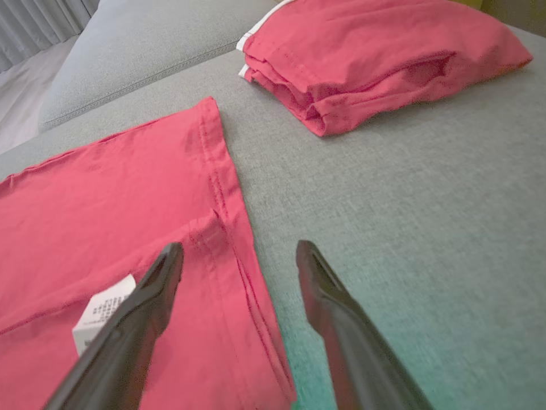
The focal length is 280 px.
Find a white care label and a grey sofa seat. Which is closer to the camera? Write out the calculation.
White care label: at (106, 300), depth ≈ 13.9 cm
Grey sofa seat: at (147, 37), depth ≈ 53.5 cm
Compare the depths: 13.9 < 53.5
Closer: white care label
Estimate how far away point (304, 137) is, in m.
0.19
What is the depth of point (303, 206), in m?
0.16
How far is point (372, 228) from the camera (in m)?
0.14
